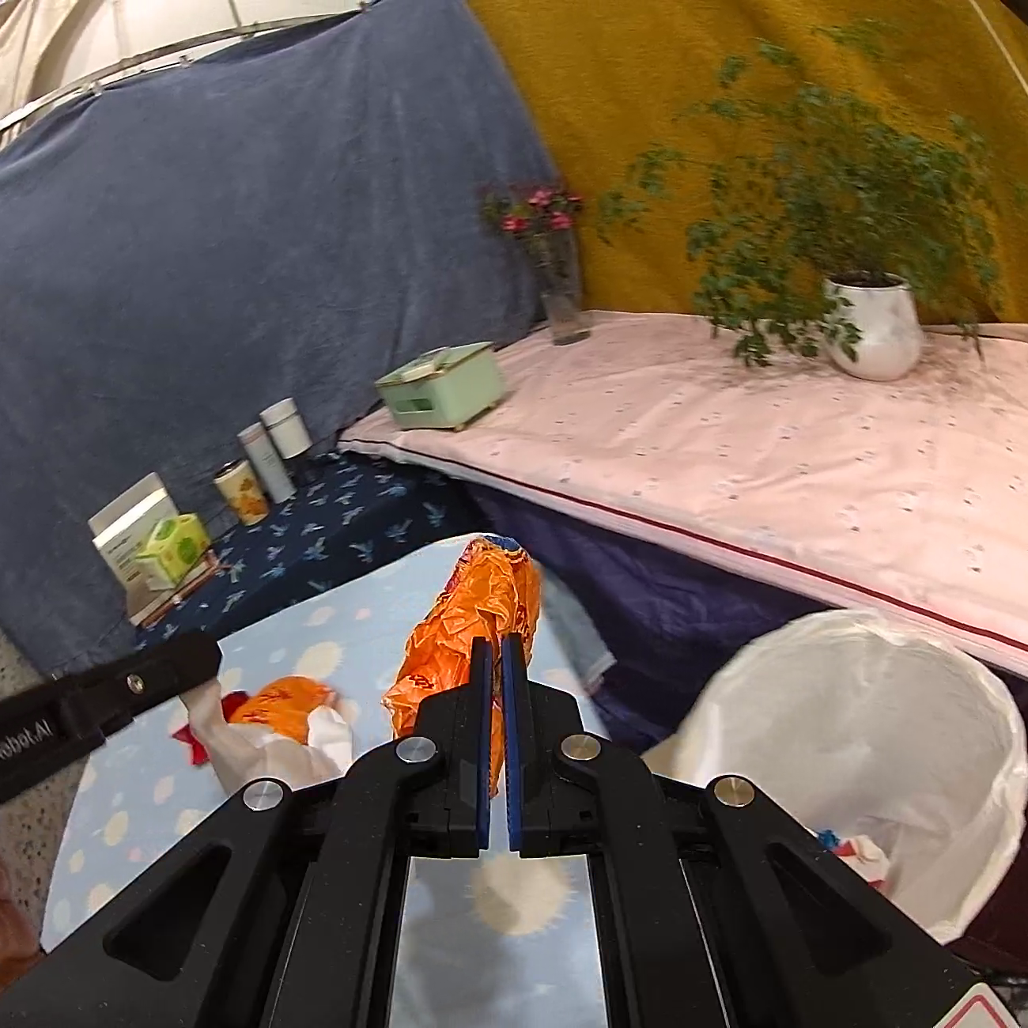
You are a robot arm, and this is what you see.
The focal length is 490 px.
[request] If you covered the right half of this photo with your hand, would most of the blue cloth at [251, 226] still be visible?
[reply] Yes
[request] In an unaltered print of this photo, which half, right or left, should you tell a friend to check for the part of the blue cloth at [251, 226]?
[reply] Left
